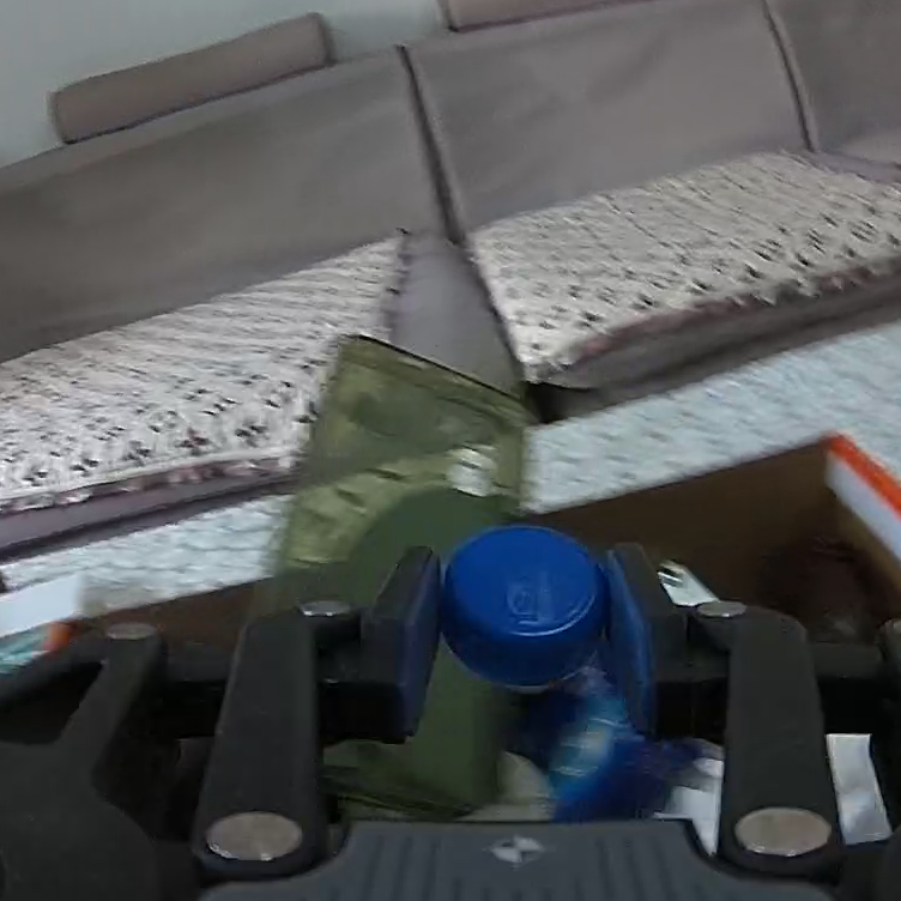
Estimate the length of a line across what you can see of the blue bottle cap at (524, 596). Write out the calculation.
True size ≈ 2.5 cm
Opposite edges: (524, 526), (524, 688)
Size in the image = 688 - 526 = 162 px
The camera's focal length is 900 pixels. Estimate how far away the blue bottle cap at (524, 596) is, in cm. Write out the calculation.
Distance = focal length * true size / size in the image = 900 * 2.5 / 162 = 13.9 cm
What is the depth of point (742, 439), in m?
0.537
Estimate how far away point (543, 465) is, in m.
0.563
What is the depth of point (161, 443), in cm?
96.2
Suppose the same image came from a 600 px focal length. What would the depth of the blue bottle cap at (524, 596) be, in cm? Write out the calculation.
Distance = focal length * true size / size in the image = 600 * 2.5 / 162 = 9.3 cm
